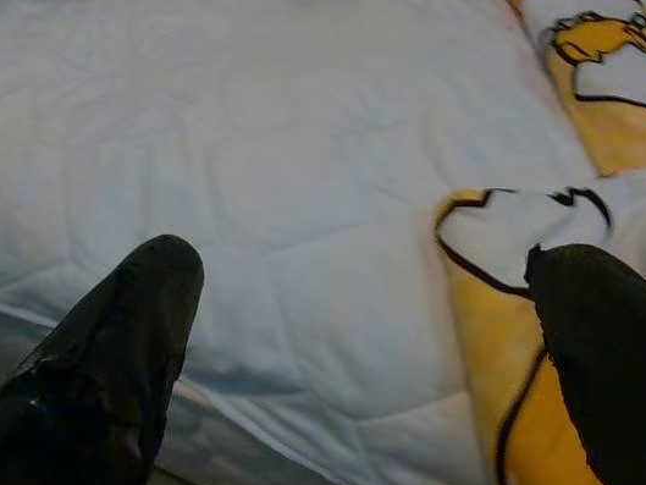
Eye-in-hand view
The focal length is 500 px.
Between pixel (x=490, y=47) and pixel (x=638, y=241), what's closest to the camera? Return JSON.
=> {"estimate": "pixel (x=638, y=241)"}
From this vantage point, how far off is pixel (x=581, y=37), in cm? Return JSON.
=> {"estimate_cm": 44.7}
Pixel (x=20, y=110) or pixel (x=308, y=403), which one's closer? Return JSON.
=> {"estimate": "pixel (x=308, y=403)"}
